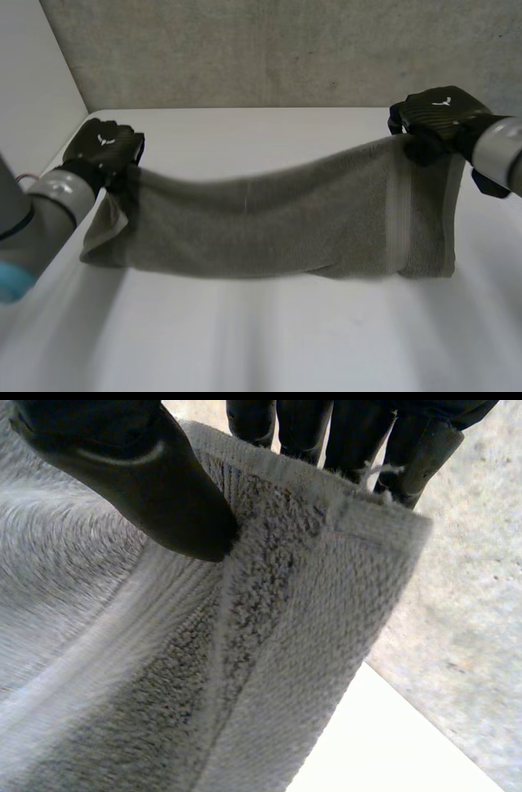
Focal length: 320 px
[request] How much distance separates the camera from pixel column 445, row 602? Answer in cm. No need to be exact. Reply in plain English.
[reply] Roughly 56 cm from the viewpoint.
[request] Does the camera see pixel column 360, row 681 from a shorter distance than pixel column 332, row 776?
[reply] no
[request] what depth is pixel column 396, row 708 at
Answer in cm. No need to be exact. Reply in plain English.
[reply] Roughly 58 cm.
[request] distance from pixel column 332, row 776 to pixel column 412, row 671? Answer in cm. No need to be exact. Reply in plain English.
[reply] Just about 28 cm.
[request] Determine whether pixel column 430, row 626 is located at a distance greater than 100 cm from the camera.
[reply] no
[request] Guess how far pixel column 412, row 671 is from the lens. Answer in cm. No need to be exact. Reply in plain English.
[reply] Roughly 60 cm.
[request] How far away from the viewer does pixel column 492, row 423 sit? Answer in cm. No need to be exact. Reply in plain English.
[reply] 49 cm, roughly.
